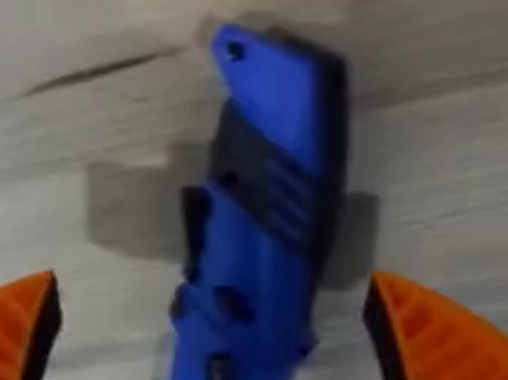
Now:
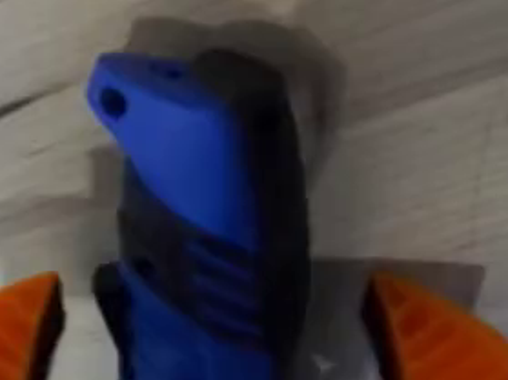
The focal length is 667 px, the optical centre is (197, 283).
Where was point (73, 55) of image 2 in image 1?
[188, 29]
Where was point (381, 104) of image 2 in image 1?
[402, 95]
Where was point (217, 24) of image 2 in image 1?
[297, 21]
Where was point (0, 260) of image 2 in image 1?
[89, 187]
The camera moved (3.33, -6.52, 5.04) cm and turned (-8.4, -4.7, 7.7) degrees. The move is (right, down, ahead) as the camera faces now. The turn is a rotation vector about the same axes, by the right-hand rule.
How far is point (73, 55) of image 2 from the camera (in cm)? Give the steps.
Same point in image 1: (188, 29)
Lens distortion: small
Corrected for the turn = (188, 29) rotated by (8.4, 4.7, -7.7) degrees = (201, -90)
Disparity in y = -90 − 55 = -145 px
Pixels from centre = -90 − 283 = -373 px
Depth = (focal length × move down − pixels from centre × move ahead) / disparity = (667 × (-6.52) − (-373) × 5.04) / (-145) = (-4348.84 − (-1879.92)) / (-145) = -2468.92 / (-145) = 17.0 cm
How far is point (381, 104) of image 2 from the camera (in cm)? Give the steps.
Same point in image 1: (402, 95)
Lens distortion: small
Corrected for the turn = (402, 95) rotated by (8.4, 4.7, -7.7) degrees = (441, -56)
Disparity in y = -56 − 104 = -160 px
Pixels from centre = -56 − 283 = -339 px
Depth = (focal length × move down − pixels from centre × move ahead) / disparity = (667 × (-6.52) − (-339) × 5.04) / (-160) = (-4348.84 − (-1708.56)) / (-160) = -2640.28 / (-160) = 16.5 cm
